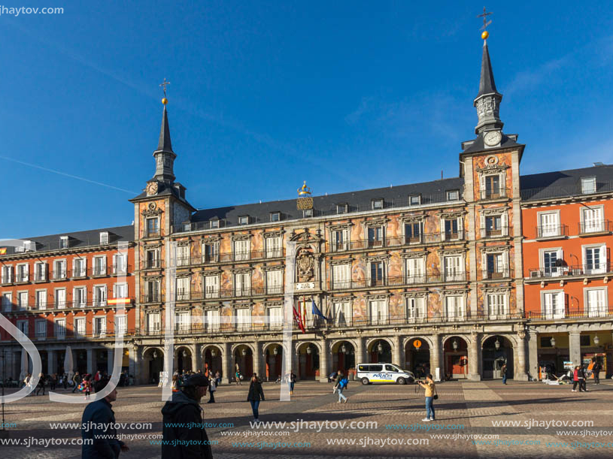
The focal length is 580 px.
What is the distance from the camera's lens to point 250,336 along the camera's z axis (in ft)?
183

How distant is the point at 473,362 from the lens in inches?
1921

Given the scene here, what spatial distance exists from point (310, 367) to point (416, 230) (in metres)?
17.2

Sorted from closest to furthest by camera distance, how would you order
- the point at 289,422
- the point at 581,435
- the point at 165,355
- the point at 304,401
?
the point at 581,435, the point at 289,422, the point at 304,401, the point at 165,355

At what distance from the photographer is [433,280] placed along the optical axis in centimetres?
5170

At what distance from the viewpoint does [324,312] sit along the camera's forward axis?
5481 cm

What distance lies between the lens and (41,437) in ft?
64.8

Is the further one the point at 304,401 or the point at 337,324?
the point at 337,324

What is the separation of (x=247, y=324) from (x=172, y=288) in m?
9.08

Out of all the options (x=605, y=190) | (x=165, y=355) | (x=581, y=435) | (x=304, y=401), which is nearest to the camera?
(x=581, y=435)

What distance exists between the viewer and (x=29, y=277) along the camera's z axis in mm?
65430

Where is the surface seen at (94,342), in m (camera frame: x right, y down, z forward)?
(-22.54, 11.99, 61.28)

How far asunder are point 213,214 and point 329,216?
15.0 meters

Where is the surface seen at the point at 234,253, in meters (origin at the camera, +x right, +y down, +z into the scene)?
(-7.31, 2.44, 58.53)

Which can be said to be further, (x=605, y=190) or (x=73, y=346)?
(x=73, y=346)

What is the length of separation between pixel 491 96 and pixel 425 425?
1626 inches

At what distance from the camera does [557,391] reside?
34560 mm

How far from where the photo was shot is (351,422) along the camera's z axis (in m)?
21.4

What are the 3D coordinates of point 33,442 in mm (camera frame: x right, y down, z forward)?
(-8782, 6871, 18516)

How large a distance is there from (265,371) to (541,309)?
25845 mm

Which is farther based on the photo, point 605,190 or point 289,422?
point 605,190

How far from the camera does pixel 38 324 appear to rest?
64141 mm

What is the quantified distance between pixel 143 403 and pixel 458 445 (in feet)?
68.9
